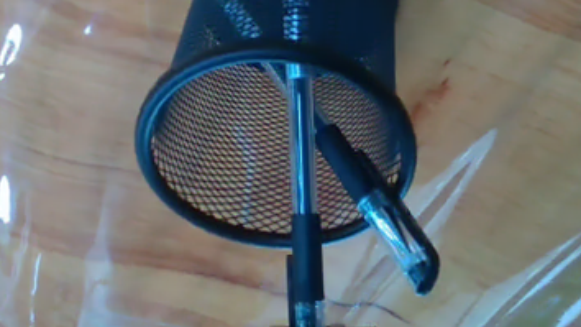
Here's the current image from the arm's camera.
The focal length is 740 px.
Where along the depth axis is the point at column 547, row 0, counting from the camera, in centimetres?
Depth: 29 centimetres.
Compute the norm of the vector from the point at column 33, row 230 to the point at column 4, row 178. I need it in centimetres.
My estimate is 4 centimetres.
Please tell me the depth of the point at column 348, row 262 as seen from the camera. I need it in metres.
Close to 0.43 metres.
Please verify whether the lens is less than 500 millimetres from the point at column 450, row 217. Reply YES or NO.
YES
